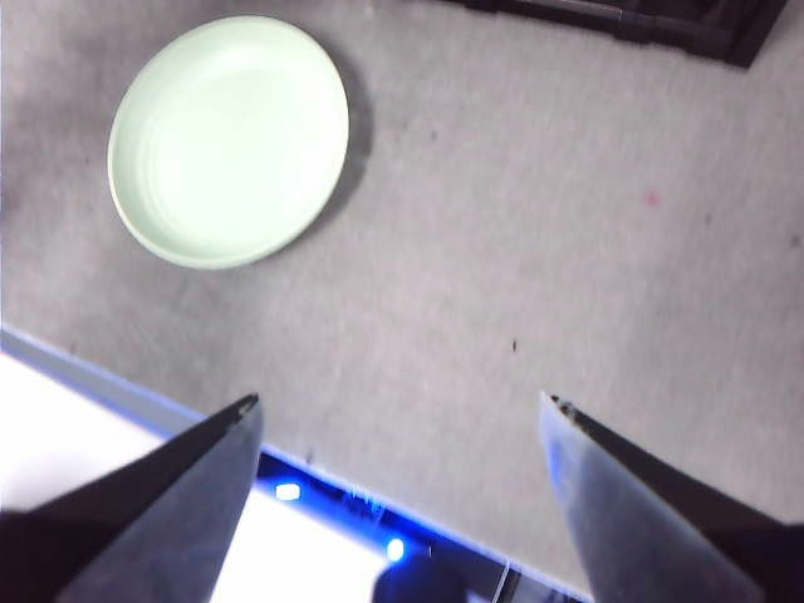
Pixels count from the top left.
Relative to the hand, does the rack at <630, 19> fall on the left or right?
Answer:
right
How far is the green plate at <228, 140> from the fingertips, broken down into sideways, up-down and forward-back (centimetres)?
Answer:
left by 15, up by 3, forward by 36
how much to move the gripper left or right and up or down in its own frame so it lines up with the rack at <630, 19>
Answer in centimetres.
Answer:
right by 15, up by 11
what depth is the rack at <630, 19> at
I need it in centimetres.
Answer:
38
